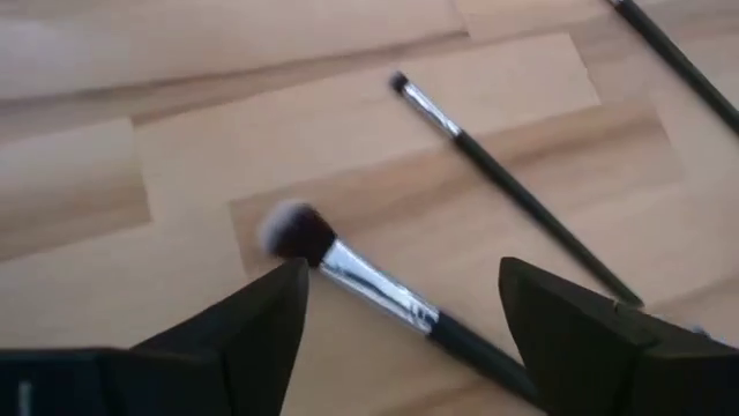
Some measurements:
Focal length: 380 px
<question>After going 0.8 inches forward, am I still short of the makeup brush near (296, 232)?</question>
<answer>Yes</answer>
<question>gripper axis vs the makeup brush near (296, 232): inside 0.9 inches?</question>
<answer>No</answer>
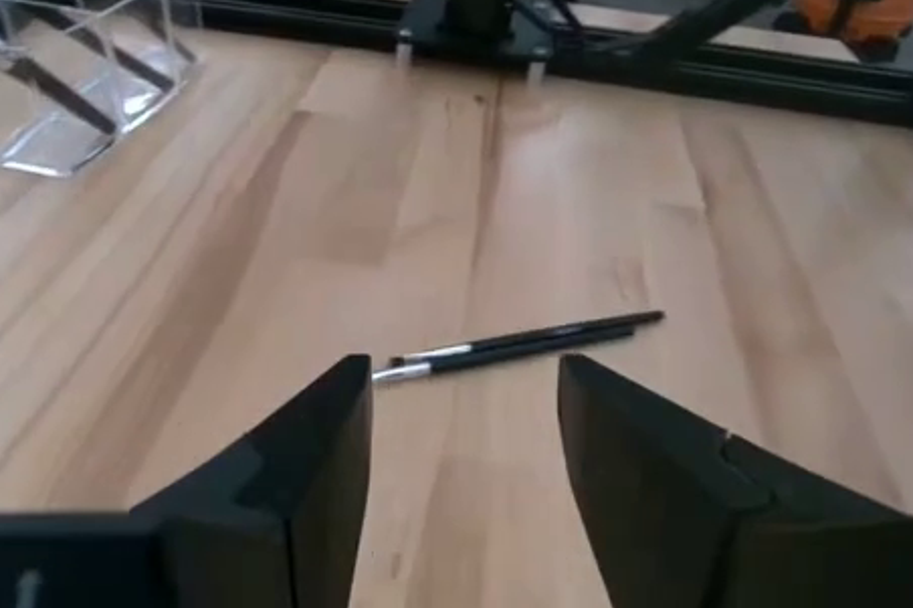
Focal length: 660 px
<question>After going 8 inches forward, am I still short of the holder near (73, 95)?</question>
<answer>Yes</answer>
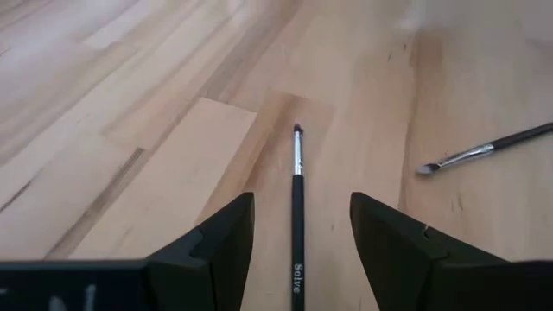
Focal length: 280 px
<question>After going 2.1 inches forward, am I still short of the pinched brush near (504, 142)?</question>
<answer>Yes</answer>
